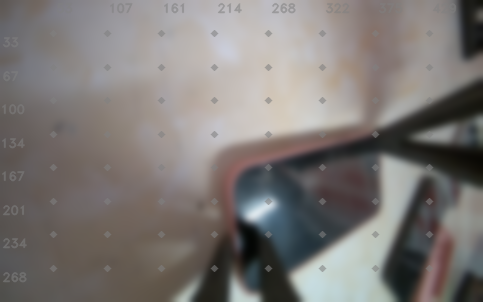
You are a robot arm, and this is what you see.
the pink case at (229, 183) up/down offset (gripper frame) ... 1.3 in up.
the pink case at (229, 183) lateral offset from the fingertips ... 0.3 in to the left.
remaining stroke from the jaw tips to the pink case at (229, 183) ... 0.4 in.
